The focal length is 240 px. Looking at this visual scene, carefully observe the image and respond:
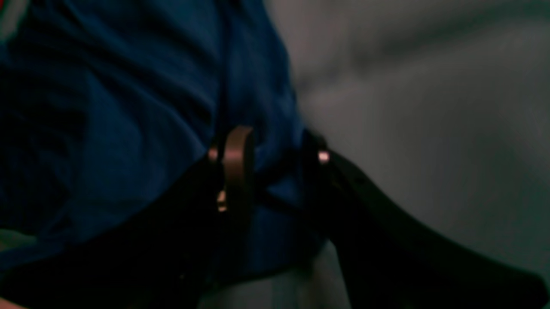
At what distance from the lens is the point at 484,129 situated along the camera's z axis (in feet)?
0.335

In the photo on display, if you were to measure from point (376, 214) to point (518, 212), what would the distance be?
0.274 ft

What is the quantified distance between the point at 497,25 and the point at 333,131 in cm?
8.1

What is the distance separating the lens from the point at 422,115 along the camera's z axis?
0.112m

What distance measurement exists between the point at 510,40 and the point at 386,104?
0.174 ft

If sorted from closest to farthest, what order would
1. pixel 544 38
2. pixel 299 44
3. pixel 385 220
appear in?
pixel 385 220 < pixel 544 38 < pixel 299 44

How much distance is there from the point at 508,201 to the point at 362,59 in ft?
0.300

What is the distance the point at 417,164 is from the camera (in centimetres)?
11.3

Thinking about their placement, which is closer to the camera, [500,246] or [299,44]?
[500,246]

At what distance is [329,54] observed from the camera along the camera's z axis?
0.427 feet

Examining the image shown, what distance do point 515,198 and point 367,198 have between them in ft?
0.261

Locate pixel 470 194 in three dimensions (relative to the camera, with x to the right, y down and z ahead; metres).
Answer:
(0.088, 0.018, 0.105)

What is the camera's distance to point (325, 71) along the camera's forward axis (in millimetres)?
131

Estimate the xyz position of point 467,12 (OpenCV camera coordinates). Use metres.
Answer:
(0.085, -0.063, 0.102)

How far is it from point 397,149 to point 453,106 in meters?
0.030

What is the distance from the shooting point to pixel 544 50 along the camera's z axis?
93 mm

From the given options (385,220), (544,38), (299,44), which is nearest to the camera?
(385,220)

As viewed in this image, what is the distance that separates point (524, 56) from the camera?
95 millimetres

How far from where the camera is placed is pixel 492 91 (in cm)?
10.0

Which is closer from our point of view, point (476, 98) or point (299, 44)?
point (476, 98)

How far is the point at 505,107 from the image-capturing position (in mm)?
99

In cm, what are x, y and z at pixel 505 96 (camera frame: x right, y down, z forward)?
(9.8, -2.5, 9.9)

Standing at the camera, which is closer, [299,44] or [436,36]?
[436,36]
